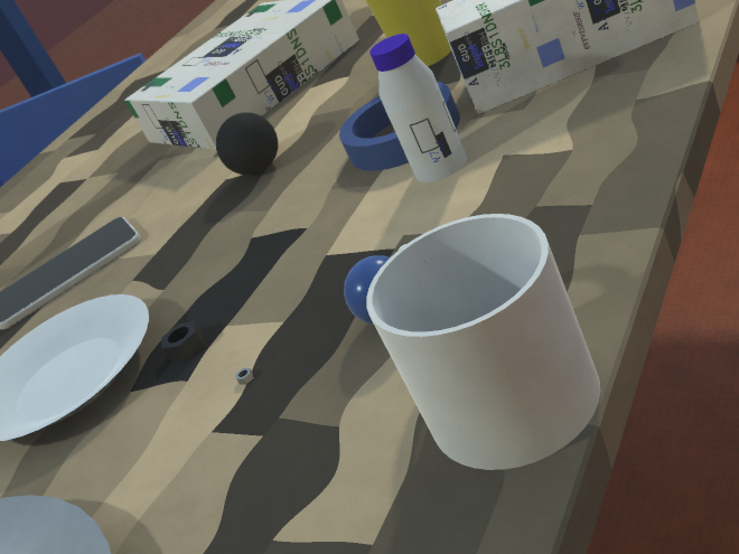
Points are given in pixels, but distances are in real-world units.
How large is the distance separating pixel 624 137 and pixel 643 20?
141mm

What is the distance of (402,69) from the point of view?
2.143 ft

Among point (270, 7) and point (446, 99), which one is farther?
point (270, 7)

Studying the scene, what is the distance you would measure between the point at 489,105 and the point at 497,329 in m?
0.395

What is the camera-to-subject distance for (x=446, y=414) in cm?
42.9

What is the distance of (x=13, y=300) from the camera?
82.3 cm

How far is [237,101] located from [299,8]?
6.07 inches

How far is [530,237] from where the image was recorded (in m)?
0.441

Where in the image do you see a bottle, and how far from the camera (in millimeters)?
(417,110), 663 millimeters

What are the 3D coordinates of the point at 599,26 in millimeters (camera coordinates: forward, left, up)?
(723, -179, 196)

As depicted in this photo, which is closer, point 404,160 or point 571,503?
point 571,503

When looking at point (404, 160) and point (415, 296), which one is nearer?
point (415, 296)

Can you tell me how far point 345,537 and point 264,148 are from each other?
45.1cm

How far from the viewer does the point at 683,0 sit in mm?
717

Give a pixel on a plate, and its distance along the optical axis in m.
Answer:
(56, 368), 0.695 m

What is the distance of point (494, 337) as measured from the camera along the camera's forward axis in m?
0.396

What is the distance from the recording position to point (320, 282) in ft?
2.118

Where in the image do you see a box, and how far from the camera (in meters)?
(568, 15), 0.717 meters

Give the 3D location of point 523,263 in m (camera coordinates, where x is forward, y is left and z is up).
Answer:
(0.462, -0.077, 0.007)

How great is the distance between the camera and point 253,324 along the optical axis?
2.092 feet
